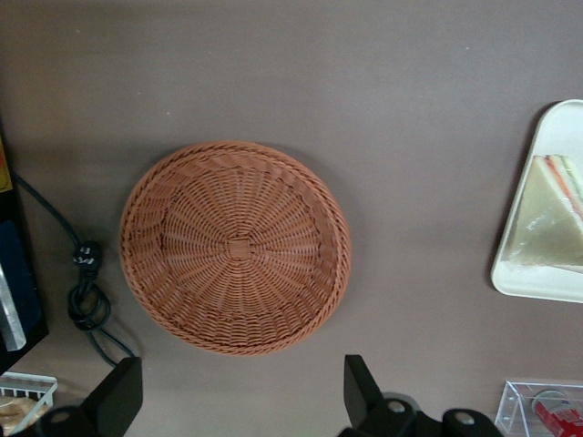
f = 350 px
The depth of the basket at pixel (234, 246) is 18.8 inches.
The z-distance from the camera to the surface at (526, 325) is 20.5 inches.
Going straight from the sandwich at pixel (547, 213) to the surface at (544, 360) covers 10.0 inches.
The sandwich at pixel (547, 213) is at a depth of 17.2 inches.
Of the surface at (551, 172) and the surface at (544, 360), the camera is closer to the surface at (551, 172).
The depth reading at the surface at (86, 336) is 21.6 inches.
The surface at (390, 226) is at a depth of 18.9 inches.
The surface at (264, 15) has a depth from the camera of 16.1 inches.
